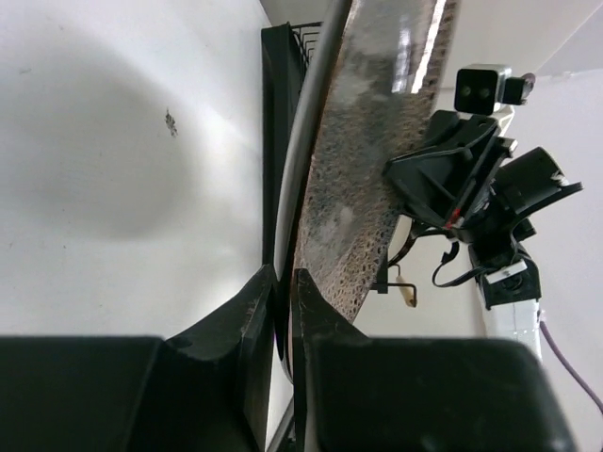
Relative to the camera, pixel (412, 334) sits at a depth of 953 millimetres.
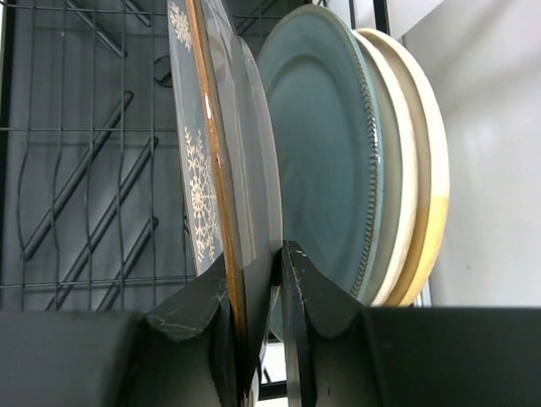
Relative to the camera, pixel (6, 189) sits at a depth of 344 millimetres.
